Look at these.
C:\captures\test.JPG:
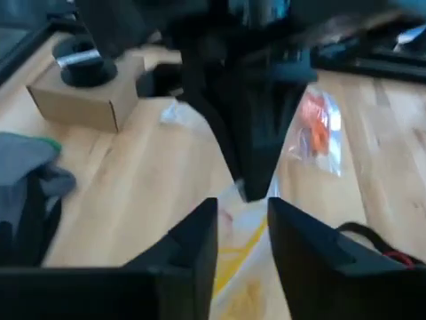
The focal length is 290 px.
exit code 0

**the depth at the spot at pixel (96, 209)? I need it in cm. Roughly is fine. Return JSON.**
{"estimate_cm": 30}

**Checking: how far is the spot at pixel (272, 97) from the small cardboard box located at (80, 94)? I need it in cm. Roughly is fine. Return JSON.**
{"estimate_cm": 26}

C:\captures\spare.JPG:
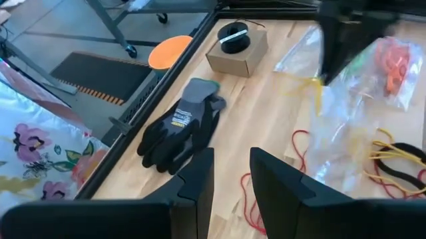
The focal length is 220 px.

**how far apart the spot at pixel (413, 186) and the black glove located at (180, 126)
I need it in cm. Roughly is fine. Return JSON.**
{"estimate_cm": 38}

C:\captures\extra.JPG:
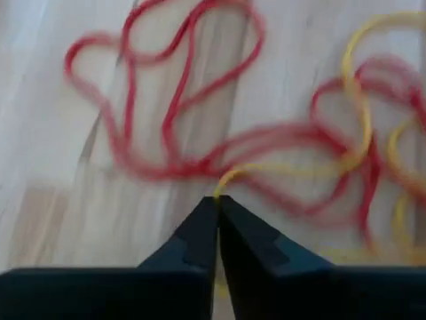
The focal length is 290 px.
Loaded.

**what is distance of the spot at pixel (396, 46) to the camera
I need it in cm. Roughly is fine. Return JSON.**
{"estimate_cm": 11}

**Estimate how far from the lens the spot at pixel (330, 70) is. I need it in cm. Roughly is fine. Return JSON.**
{"estimate_cm": 11}

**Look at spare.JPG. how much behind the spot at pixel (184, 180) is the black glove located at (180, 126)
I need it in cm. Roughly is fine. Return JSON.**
{"estimate_cm": 38}

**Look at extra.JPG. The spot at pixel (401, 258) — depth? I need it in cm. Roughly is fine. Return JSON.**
{"estimate_cm": 10}

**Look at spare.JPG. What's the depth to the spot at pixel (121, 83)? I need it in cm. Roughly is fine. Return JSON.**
{"estimate_cm": 206}

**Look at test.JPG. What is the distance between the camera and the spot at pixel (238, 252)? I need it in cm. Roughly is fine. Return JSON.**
{"estimate_cm": 28}

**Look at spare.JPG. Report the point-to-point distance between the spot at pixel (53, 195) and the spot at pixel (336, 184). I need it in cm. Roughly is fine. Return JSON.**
{"estimate_cm": 131}

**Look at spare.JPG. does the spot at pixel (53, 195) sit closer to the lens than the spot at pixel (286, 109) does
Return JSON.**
{"estimate": false}

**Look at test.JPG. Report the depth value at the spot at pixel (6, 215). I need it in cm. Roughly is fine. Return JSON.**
{"estimate_cm": 28}

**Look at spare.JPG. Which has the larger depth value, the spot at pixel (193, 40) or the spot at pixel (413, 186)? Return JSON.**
{"estimate": "spot at pixel (193, 40)"}

